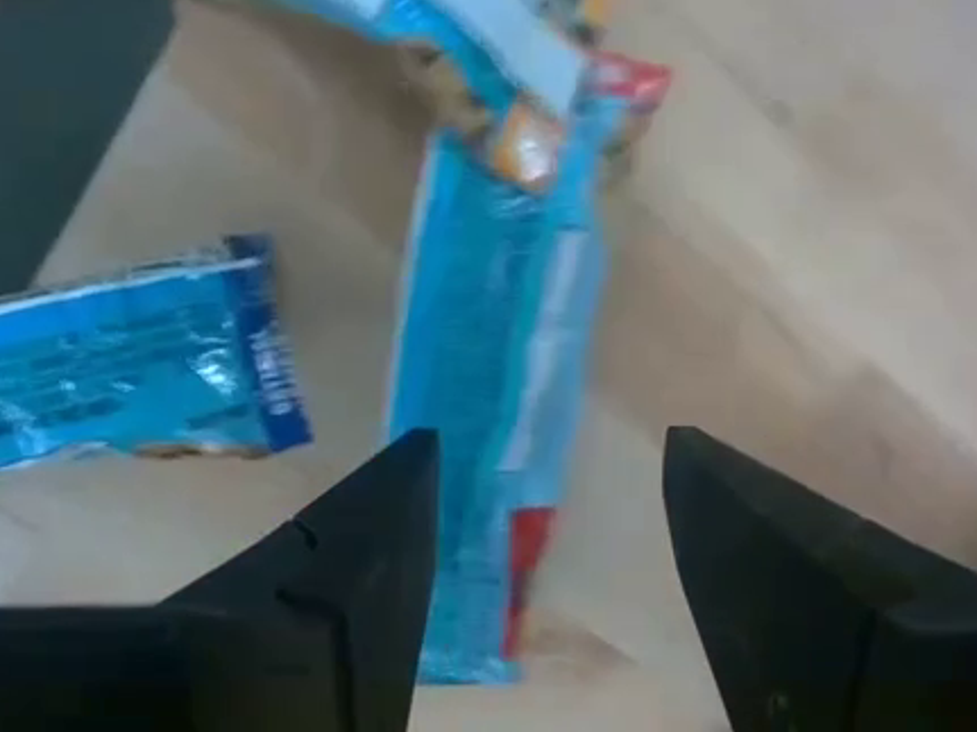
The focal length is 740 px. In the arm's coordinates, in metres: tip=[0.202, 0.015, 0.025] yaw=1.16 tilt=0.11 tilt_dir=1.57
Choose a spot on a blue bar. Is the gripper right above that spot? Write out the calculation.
Blue bar: pixel (477, 463)
Spot straight below the gripper: (531, 393)
Offset right in the image ≈ -0.009 m
Offset up in the image ≈ -0.014 m
Image right, in the arm's axes = (cos(yaw), sin(yaw)) = (cos(1.16), sin(1.16)) = (0.399, 0.917)
Image up, in the arm's axes = (-sin(yaw), cos(yaw)) = (-0.917, 0.399)
Move = offset right × image right + offset up × image up = -0.009 × (0.399, 0.917) + (-0.014) × (-0.917, 0.399) = (0.009, -0.014) m
Target = tip + move = (0.202, 0.015) + (0.009, -0.014) = (0.211, 0.001) m
Length of the move = √(0.009² + (-0.014)²) = 0.017 m
Lined up (within 0.02 m)? 0.017 < 0.02, so yes
